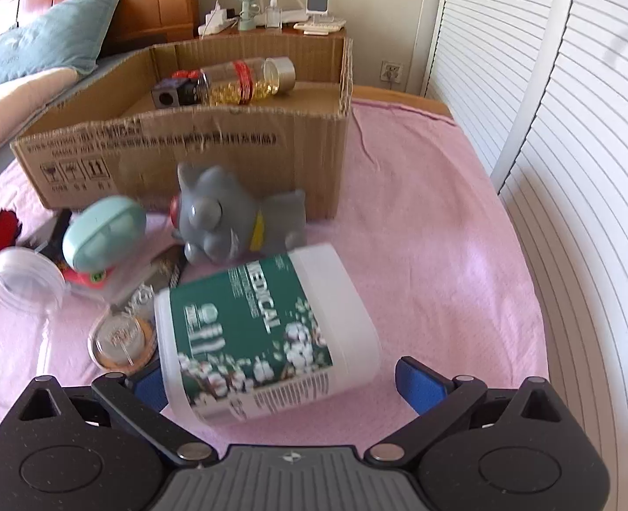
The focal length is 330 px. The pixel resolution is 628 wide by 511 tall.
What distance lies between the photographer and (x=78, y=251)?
0.497 ft

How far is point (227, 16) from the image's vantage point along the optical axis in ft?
2.917

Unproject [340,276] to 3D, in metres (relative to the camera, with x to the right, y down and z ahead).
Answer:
(0.011, 0.009, 0.136)

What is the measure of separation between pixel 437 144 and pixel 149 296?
282mm

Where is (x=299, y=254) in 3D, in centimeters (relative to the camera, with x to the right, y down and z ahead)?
(-0.6, 0.0, 14.3)

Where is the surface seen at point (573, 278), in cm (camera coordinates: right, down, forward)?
(34.3, 2.1, 32.7)

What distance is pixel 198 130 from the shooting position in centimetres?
16.2

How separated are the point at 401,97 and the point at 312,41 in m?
0.135

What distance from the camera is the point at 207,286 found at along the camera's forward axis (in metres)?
0.130

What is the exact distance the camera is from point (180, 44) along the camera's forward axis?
319mm

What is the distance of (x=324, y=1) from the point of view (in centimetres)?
77.2

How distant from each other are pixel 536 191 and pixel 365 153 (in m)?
0.344

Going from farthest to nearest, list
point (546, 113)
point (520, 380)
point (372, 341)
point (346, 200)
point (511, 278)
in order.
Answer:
point (546, 113), point (346, 200), point (511, 278), point (520, 380), point (372, 341)

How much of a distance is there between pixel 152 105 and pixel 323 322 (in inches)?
13.07

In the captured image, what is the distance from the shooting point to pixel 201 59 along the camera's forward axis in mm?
336

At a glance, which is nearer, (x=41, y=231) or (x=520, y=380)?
(x=520, y=380)

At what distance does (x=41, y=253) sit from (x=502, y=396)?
247mm

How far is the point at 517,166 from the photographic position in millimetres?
480

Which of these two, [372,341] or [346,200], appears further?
[346,200]

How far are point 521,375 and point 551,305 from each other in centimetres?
31.7

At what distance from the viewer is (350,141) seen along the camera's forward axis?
0.289 metres

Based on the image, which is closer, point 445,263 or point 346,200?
point 445,263

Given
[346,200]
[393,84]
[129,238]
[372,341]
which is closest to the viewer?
[372,341]
